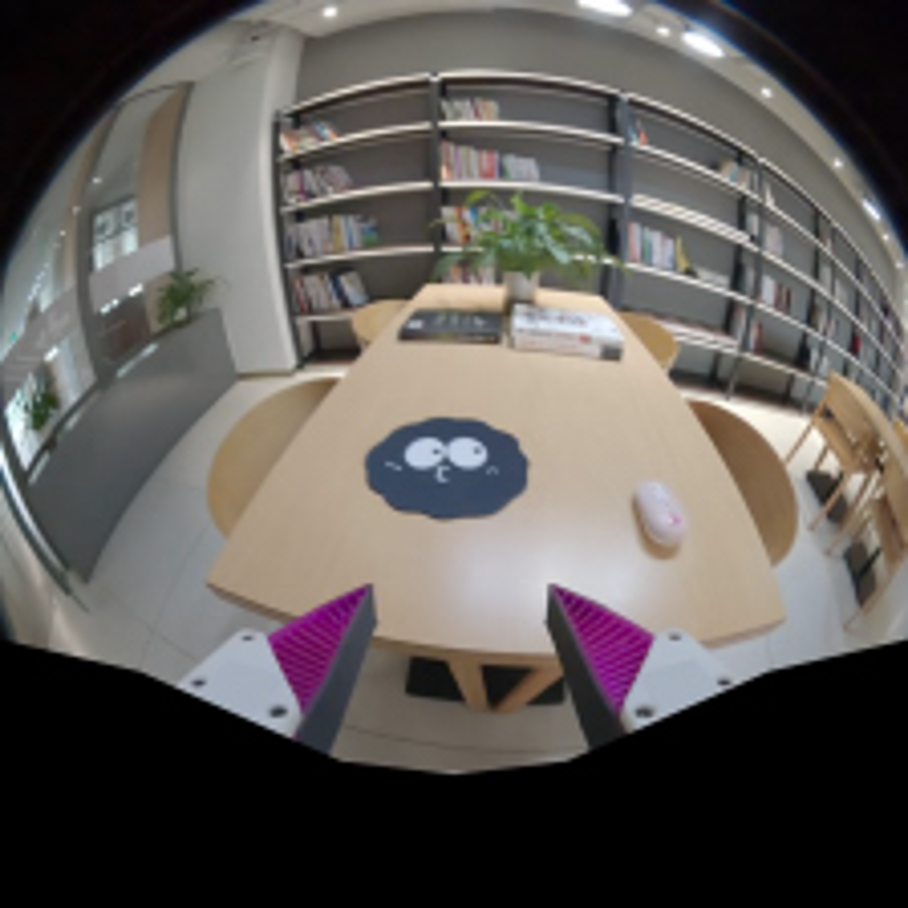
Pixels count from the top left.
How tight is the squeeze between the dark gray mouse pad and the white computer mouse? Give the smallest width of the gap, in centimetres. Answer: 13.8
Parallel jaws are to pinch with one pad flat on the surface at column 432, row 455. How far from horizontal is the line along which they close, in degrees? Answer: 89
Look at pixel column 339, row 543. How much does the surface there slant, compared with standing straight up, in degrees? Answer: 90
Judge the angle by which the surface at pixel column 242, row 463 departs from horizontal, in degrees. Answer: 57
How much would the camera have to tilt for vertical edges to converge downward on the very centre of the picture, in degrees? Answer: 50
